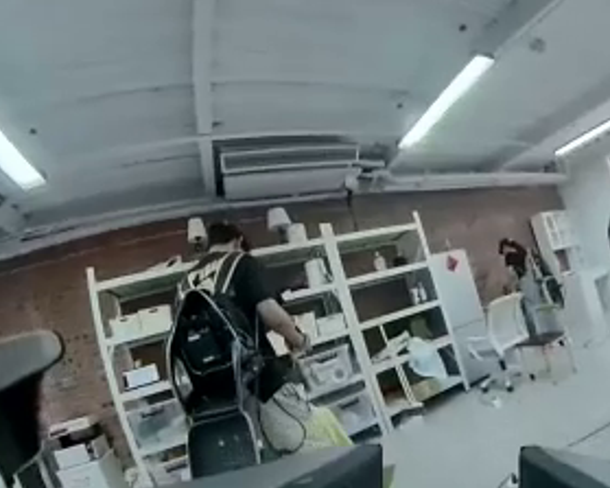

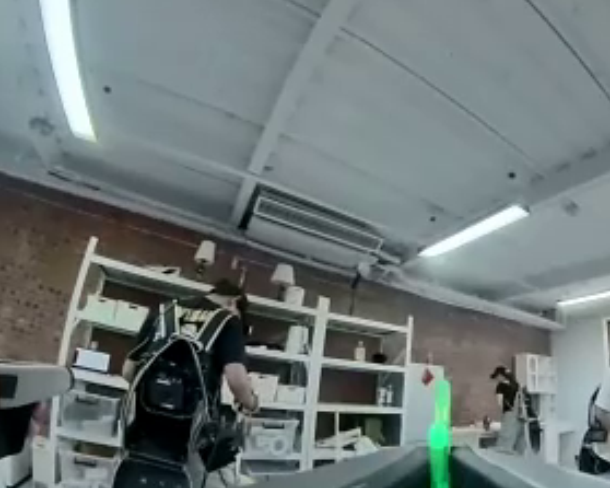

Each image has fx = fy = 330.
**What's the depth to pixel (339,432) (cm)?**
310

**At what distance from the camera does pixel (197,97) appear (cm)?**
253

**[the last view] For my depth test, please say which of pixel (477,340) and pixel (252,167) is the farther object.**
pixel (477,340)

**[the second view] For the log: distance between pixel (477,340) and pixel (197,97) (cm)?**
481

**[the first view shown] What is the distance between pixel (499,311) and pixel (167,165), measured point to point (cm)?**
356

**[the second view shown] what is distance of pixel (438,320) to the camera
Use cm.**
448

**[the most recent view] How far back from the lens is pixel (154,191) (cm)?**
397

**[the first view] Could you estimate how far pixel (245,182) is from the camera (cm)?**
351

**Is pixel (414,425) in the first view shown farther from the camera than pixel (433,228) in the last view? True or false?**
False

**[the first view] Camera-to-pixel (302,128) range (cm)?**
321

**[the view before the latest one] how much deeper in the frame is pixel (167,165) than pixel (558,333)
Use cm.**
95

